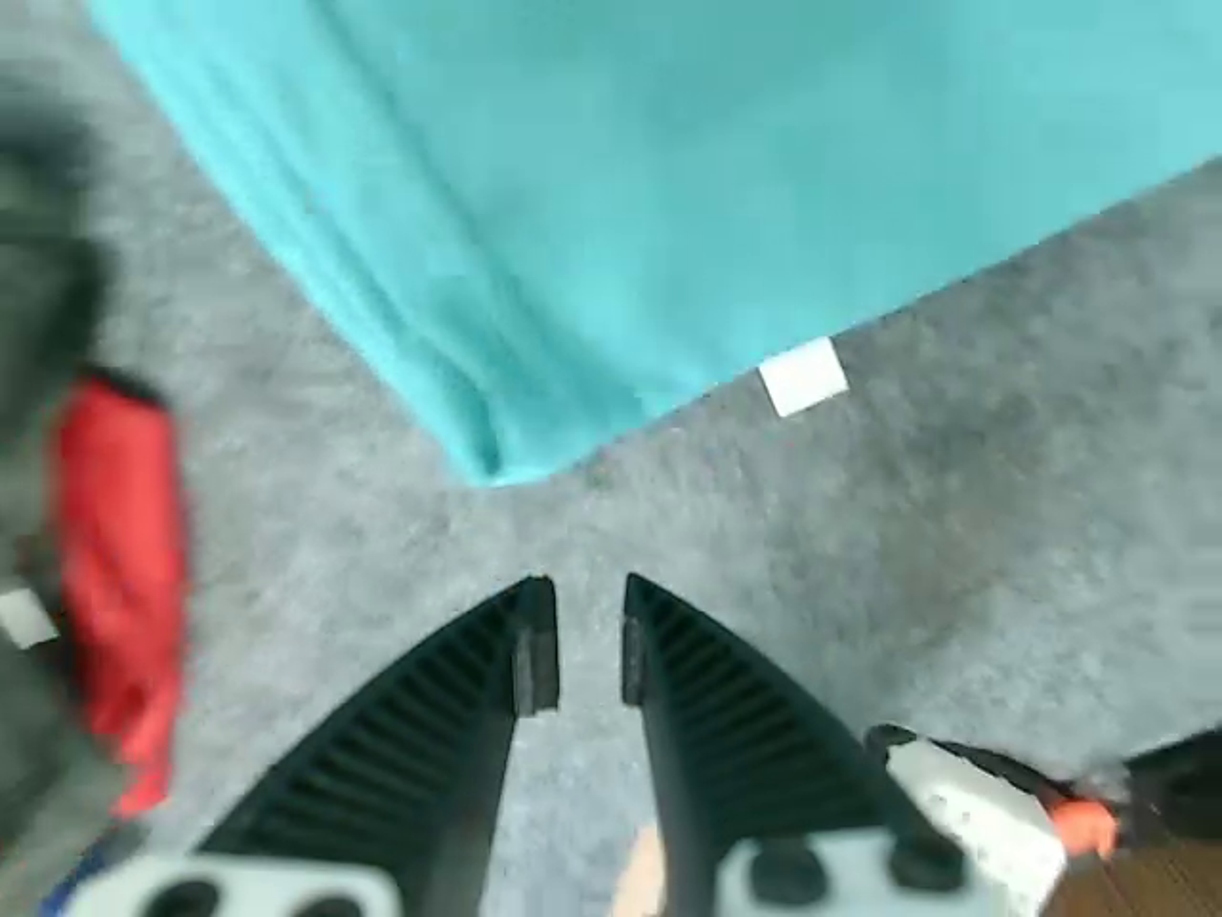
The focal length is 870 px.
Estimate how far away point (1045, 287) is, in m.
0.16
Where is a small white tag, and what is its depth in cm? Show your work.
Position in the image: (802, 379)
Edge pixels: (769, 391), (839, 361)
Size in the image = √((839 − 769)² + (391 − 361)²) = 76 px
Actual size ≈ 1.5 cm
Distance from the camera = focal length × actual size / size in the image = 870 × 1.5 / 76 = 17.2 cm
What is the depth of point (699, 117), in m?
0.15
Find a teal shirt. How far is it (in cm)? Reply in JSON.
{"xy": [728, 172], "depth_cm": 15.5}
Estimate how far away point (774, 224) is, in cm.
15.9
